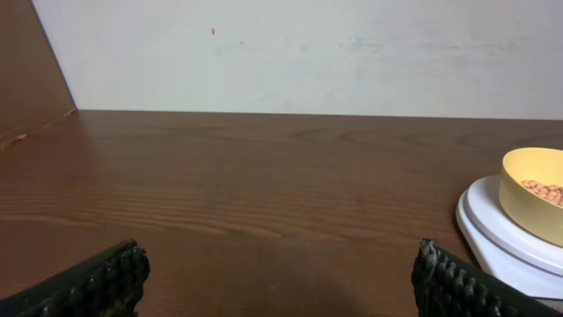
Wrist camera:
1. What's the distance to the white scale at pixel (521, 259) from the camera position? Give it in millimetres.
about 258 millimetres
2. For the bowl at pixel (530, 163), what's the left/right correction for the gripper? Give it in millimetres.
right: 271 millimetres
3. does the gripper need to shift left to line up with the white scale
no
4. how much further does the gripper need to advance to be level with the bowl
Give it in millimetres.
about 206 millimetres
5. In the wrist camera, up or down from the end effector centerline, how far is the white scale? Give it in millimetres.
down: 124 millimetres
